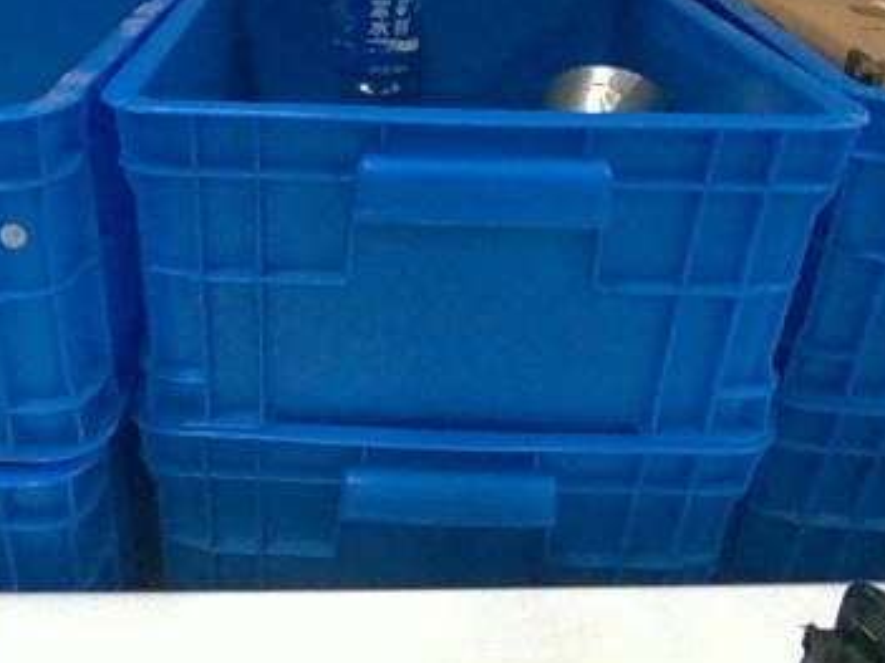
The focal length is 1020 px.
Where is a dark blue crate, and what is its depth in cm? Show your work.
Position in the image: (482, 260)
Endpoints: (135, 185), (828, 199)
Apparent size = √((828 − 135)² + (199 − 185)²) = 693 px
Real size ≈ 29.6 cm
Distance from the camera = focal length × real size / apparent size = 1020 × 29.6 / 693 = 43.6 cm
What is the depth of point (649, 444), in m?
0.49
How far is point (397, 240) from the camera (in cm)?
44.3
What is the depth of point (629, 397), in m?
0.48
